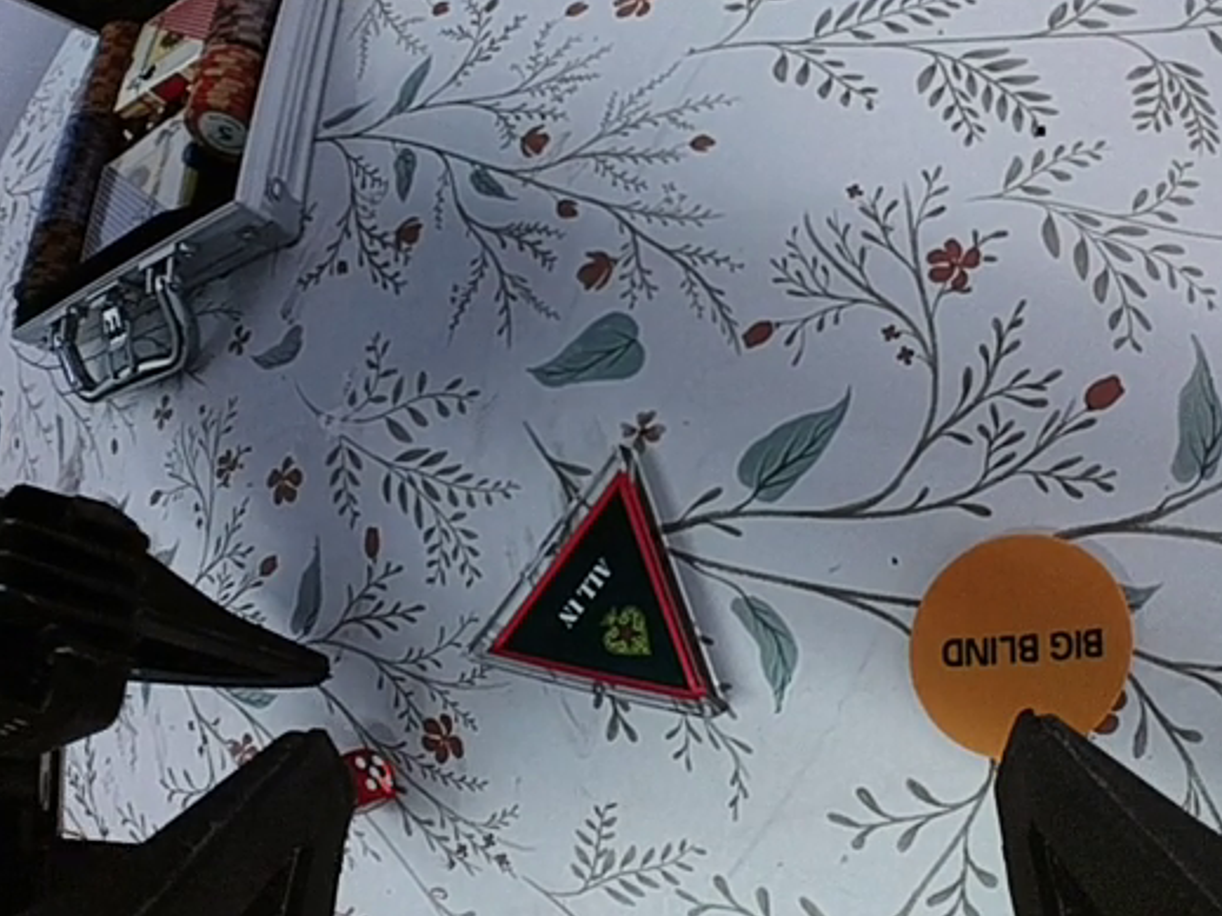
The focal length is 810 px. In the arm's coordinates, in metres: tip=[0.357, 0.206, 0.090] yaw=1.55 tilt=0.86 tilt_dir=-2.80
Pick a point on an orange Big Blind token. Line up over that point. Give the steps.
Orange Big Blind token: at (1023, 622)
Where the gripper would land: (812, 718)
Gap right in the image ≈ 0.048 m
Gap up in the image ≈ 0.017 m
Image right, in the arm's axes = (cos(yaw), sin(yaw)) = (cos(1.55), sin(1.55)) = (0.021, 1.000)
Image up, in the arm's axes = (-sin(yaw), cos(yaw)) = (-1.000, 0.021)
Move = gap right × image right + gap up × image up = 0.048 × (0.021, 1.000) + 0.017 × (-1.000, 0.021) = (-0.016, 0.048) m
Target = tip + move = (0.357, 0.206) + (-0.016, 0.048) = (0.341, 0.254) m
Distance to move = √((-0.016)² + 0.048²) = 0.051 m
Lined up to begin with (within 0.02 m)? 0.051 ≥ 0.02, so no
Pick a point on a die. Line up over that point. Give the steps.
Die: at (375, 780)
Where the gripper would land: (812, 718)
Gap right in the image ≈ -0.120 m
Gap up in the image ≈ -0.021 m
Image right, in the arm's axes = (cos(yaw), sin(yaw)) = (cos(1.55), sin(1.55)) = (0.021, 1.000)
Image up, in the arm's axes = (-sin(yaw), cos(yaw)) = (-1.000, 0.021)
Move = gap right × image right + gap up × image up = -0.120 × (0.021, 1.000) + (-0.021) × (-1.000, 0.021) = (0.018, -0.120) m
Target = tip + move = (0.357, 0.206) + (0.018, -0.120) = (0.375, 0.086) m
Distance to move = √(0.018² + (-0.120)²) = 0.121 m
Lined up to begin with (within 0.02 m)? 0.121 ≥ 0.02, so no
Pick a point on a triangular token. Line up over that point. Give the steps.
Triangular token: at (603, 620)
Where the gripper would land: (812, 718)
Gap right in the image ≈ -0.050 m
Gap up in the image ≈ 0.025 m
Image right, in the arm's axes = (cos(yaw), sin(yaw)) = (cos(1.55), sin(1.55)) = (0.021, 1.000)
Image up, in the arm's axes = (-sin(yaw), cos(yaw)) = (-1.000, 0.021)
Move = gap right × image right + gap up × image up = -0.050 × (0.021, 1.000) + 0.025 × (-1.000, 0.021) = (-0.026, -0.049) m
Target = tip + move = (0.357, 0.206) + (-0.026, -0.049) = (0.331, 0.157) m
Distance to move = √((-0.026)² + (-0.049)²) = 0.055 m
Lined up to begin with (within 0.02 m)? 0.055 ≥ 0.02, so no
